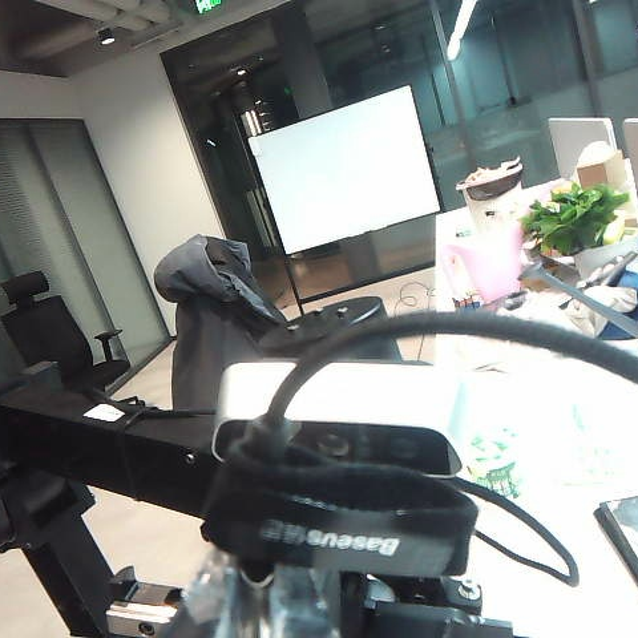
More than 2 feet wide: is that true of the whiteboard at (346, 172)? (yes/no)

Yes.

